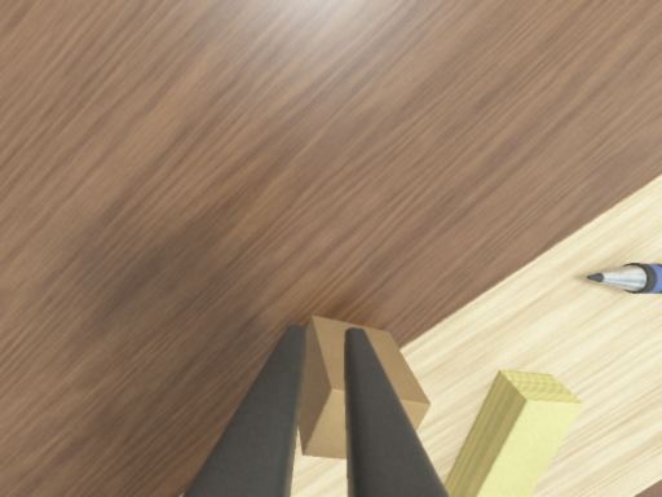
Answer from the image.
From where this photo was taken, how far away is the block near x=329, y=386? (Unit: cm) I'd say 13.8 cm.
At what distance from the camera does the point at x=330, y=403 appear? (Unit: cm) Depth: 13.7 cm.
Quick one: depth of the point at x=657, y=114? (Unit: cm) Its depth is about 17.9 cm.
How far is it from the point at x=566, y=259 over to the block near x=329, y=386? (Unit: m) Around 0.150 m.
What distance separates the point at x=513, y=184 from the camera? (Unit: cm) Around 17.8 cm.
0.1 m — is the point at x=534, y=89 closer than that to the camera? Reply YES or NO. NO
